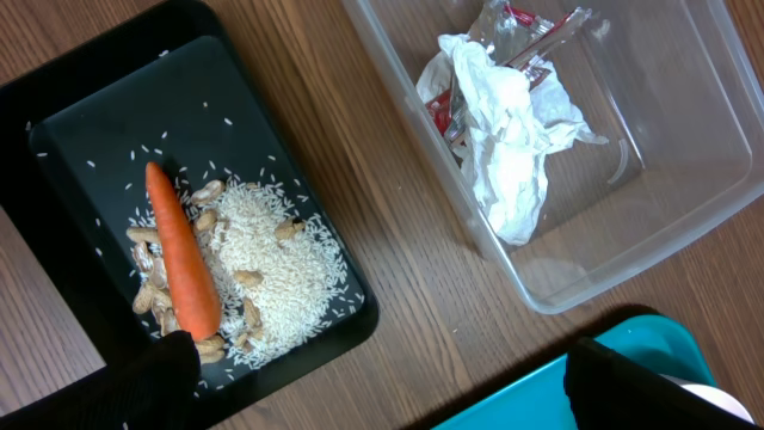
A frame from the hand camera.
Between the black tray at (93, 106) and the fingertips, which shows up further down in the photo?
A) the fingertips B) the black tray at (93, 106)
A
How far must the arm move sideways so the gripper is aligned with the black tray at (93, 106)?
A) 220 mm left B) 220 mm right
A
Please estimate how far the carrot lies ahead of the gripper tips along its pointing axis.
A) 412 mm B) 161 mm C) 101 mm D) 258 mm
B
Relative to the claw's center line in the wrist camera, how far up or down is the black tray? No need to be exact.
19 mm up
